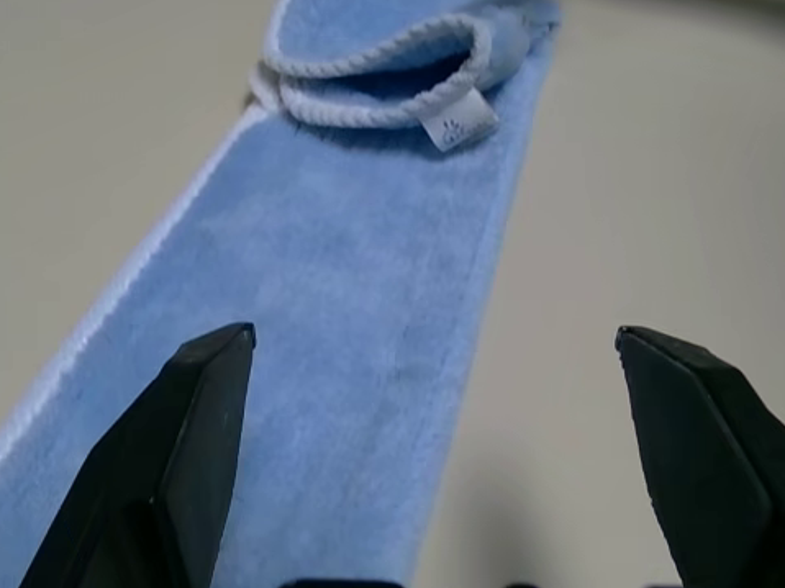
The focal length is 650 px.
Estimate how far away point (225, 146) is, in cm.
27.1
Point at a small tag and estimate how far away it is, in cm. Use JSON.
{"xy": [467, 120], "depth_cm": 26.6}
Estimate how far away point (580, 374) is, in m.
0.207
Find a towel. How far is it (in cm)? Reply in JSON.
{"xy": [340, 221], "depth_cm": 24.2}
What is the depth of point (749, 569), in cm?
7.4
